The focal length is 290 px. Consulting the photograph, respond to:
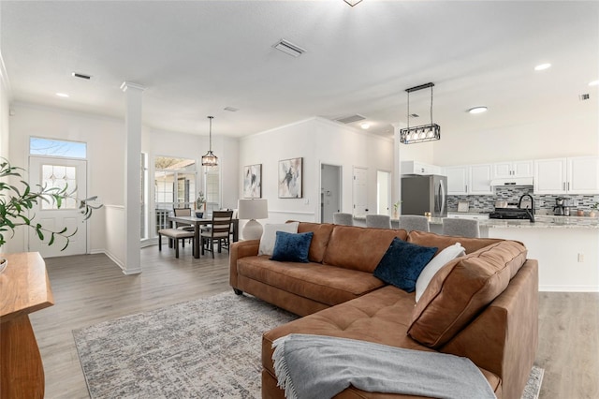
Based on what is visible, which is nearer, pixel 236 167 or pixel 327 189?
pixel 327 189

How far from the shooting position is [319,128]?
6199mm

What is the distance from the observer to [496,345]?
1244mm

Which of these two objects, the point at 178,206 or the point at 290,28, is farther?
the point at 178,206

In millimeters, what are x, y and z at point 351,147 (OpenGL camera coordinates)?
(1240, 1240, -6906)

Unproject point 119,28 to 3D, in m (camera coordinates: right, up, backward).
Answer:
(-1.86, 1.76, -2.98)

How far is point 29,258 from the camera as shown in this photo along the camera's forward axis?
2.13 m

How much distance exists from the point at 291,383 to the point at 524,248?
6.31 ft

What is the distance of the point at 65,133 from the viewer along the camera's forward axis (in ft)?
19.2

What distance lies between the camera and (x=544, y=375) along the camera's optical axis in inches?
80.3

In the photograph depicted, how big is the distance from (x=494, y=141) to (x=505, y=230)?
3705 mm

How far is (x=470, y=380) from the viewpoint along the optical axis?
1.13 meters

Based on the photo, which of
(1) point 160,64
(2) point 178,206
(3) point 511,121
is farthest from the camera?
(2) point 178,206

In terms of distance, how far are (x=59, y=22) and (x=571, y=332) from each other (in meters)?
5.78

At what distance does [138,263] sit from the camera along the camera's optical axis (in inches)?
181

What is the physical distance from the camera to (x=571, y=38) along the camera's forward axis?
10.1 feet

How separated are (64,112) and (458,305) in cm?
741

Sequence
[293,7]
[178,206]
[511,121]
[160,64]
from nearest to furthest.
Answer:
[293,7]
[160,64]
[511,121]
[178,206]

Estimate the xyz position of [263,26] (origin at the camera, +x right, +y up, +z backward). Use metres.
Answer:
(-0.37, 1.75, -2.93)

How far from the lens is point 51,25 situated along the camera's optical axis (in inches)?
116

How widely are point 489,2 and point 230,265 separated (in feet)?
12.2

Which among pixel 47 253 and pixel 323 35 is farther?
pixel 47 253

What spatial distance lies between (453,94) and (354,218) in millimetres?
2567
